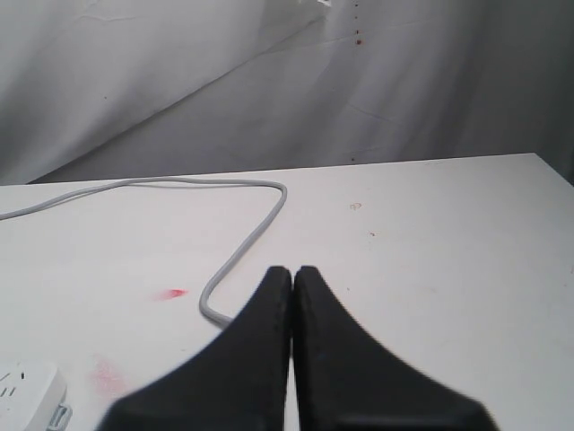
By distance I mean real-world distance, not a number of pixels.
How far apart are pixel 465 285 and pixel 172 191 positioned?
42.8cm

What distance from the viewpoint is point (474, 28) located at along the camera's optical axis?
872mm

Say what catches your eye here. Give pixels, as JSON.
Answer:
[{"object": "cord", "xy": [243, 247]}]

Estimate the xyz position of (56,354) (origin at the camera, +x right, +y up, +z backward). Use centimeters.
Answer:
(-20.0, -13.8, -38.9)

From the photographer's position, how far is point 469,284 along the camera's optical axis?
1.394ft

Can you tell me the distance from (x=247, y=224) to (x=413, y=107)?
550mm

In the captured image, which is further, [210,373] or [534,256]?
[534,256]

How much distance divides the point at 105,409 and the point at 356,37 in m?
0.777

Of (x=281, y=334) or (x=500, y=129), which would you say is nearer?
(x=281, y=334)

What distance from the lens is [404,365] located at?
71mm

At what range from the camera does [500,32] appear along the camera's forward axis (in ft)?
2.870

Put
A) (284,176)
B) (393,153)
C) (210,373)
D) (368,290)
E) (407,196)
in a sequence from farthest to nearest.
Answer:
(393,153), (284,176), (407,196), (368,290), (210,373)

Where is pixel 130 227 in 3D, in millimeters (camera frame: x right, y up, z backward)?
(-203, -41, -579)

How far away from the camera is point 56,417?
327mm

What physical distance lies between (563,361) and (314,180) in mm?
390

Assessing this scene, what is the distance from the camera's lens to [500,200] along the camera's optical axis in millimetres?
558

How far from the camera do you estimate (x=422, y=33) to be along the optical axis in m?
0.879

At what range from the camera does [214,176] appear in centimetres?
70.0
